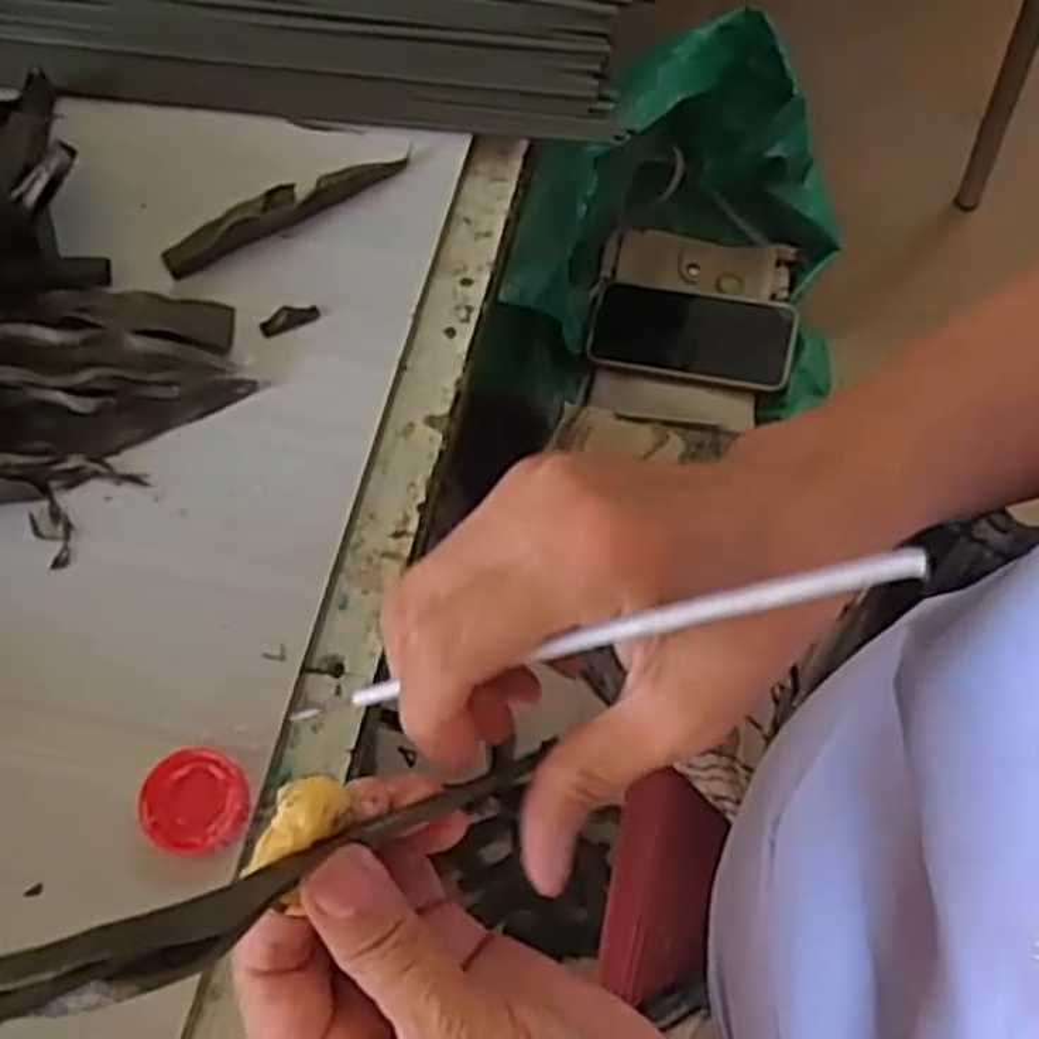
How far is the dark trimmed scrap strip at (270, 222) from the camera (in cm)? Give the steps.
Edges: (167, 268), (409, 154)
Actual size: about 10.8 cm
Size in the image = sqrt((409 - 167)^2 + (268 - 154)^2) = 268 px
Focal length: about 1010 px
Depth = focal length * actual size / size in the image = 1010 * 10.8 / 268 = 40.7 cm
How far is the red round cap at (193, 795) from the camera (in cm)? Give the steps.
Edges: (137, 802), (250, 802)
Actual size: about 3.6 cm
Size in the image = 250 - 137 = 113 px
Depth = focal length * actual size / size in the image = 1010 * 3.6 / 113 = 32.2 cm
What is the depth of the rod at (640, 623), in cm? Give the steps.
Edges: (354, 692), (926, 558)
Actual size: about 13.5 cm
Size in the image = sqrt((926 - 354)^2 + (692 - 558)^2) = 587 px
Depth = focal length * actual size / size in the image = 1010 * 13.5 / 587 = 23.2 cm
